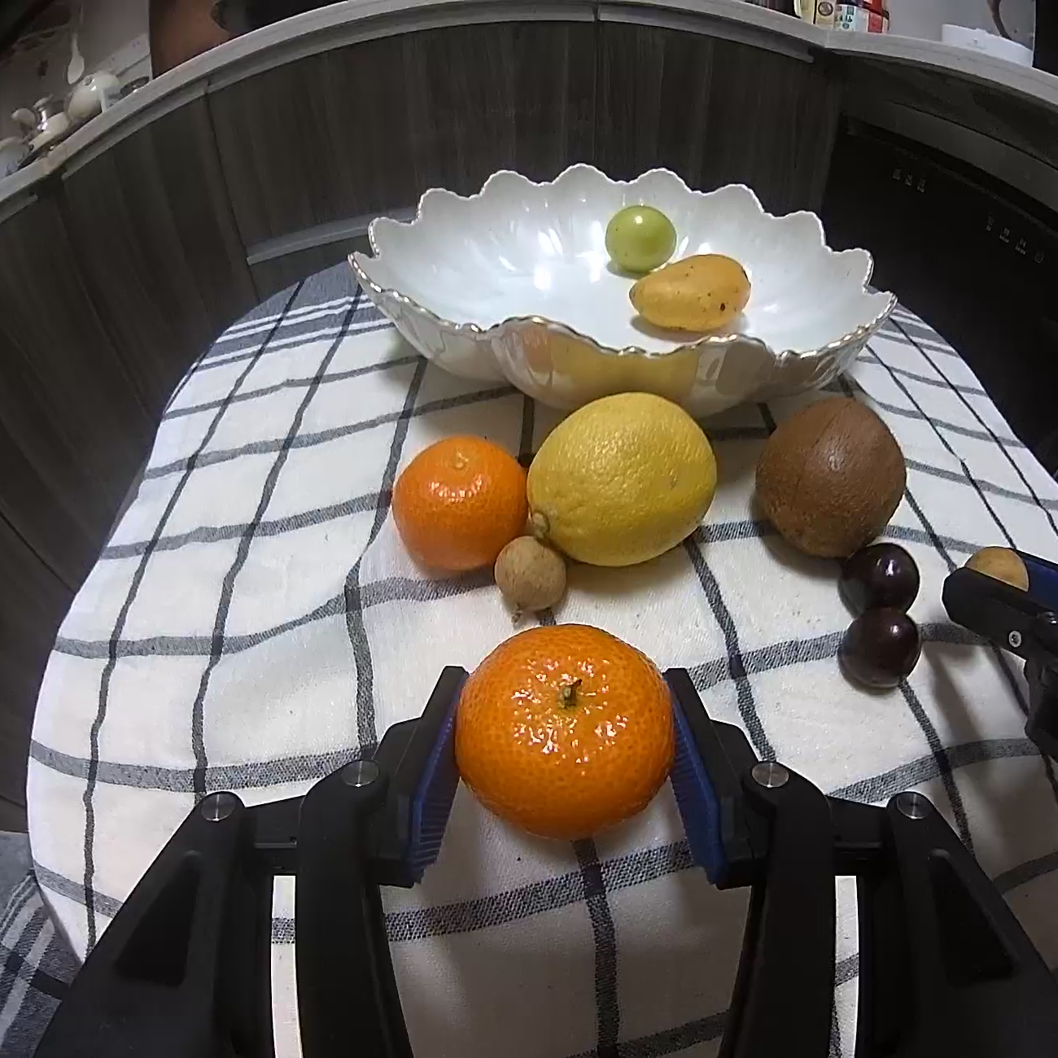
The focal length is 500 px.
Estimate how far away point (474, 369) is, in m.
0.191
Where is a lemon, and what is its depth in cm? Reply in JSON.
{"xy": [621, 479], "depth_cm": 13.8}
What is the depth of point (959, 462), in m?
0.213
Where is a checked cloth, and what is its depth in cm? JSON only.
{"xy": [251, 630], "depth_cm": 15.3}
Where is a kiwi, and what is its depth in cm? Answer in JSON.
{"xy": [829, 475], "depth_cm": 14.9}
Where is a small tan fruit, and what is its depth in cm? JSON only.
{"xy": [526, 570], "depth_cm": 14.9}
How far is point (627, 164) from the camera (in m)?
0.610
